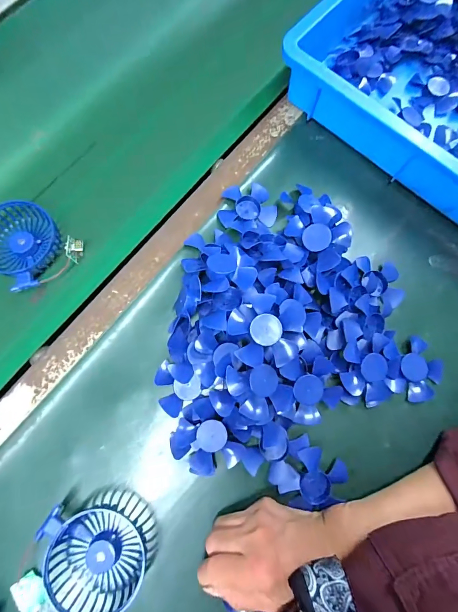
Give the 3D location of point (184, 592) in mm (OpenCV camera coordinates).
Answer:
(-43, 275, 318)

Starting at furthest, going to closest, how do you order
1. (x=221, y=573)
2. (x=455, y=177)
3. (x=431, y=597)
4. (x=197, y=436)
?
(x=455, y=177)
(x=197, y=436)
(x=221, y=573)
(x=431, y=597)

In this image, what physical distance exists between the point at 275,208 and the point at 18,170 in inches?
13.88

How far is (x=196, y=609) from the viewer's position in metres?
0.314

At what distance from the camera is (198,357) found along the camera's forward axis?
353mm

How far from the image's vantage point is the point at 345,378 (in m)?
0.355

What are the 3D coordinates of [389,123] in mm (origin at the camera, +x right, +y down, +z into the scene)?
(183, -208, 378)

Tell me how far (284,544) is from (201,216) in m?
0.358

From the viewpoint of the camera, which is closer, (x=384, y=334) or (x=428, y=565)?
(x=428, y=565)

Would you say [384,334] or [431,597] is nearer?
[431,597]

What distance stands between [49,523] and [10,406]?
127mm

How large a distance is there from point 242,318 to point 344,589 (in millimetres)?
230

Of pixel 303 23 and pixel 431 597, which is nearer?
pixel 431 597

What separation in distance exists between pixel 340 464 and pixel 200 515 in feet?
0.499

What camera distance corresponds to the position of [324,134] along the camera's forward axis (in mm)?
454

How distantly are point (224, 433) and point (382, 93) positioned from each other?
0.497 m

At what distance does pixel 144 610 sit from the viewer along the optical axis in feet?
1.048

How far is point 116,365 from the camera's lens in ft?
1.216

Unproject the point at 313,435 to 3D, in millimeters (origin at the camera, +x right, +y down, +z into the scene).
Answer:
(92, 142, 362)

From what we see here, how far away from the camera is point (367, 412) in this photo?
0.375 m

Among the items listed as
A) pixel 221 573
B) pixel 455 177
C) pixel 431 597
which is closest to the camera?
pixel 431 597

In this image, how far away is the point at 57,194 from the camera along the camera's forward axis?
0.431 m

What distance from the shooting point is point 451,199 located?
402mm
